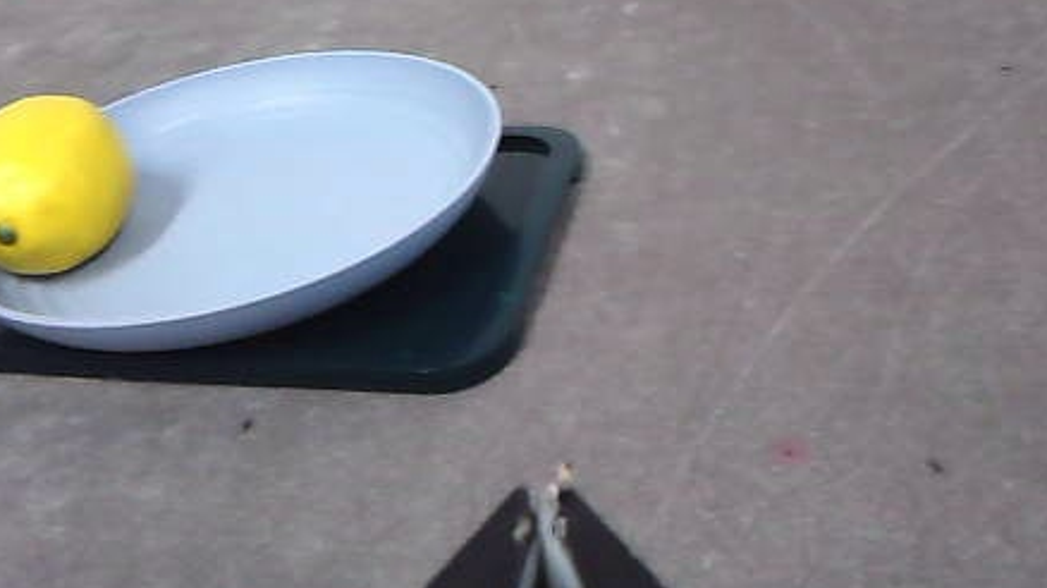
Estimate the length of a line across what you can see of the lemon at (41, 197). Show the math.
Real size ≈ 6.4 cm
Edge pixels: (41, 96), (41, 273)
Size in the image = 273 - 96 = 177 px
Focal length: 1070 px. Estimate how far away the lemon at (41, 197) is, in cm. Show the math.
Distance from the camera = focal length × real size / size in the image = 1070 × 6.4 / 177 = 38.7 cm
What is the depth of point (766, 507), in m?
0.276
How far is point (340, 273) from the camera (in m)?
0.323
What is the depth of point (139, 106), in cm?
45.8
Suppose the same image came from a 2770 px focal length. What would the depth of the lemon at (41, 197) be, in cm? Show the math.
Distance from the camera = focal length × real size / size in the image = 2770 × 6.4 / 177 = 100.2 cm
